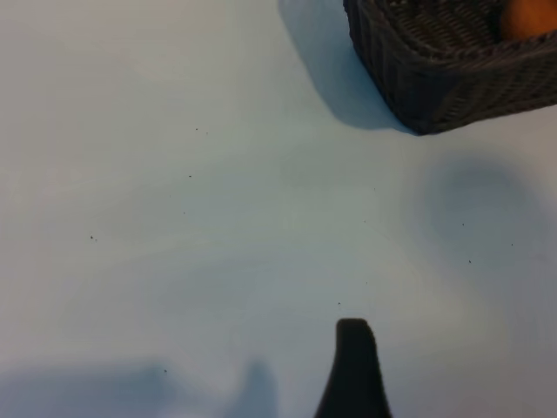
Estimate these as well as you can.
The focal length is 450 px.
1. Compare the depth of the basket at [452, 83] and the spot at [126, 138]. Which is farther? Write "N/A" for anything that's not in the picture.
the spot at [126, 138]
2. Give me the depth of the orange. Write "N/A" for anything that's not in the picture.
302 millimeters
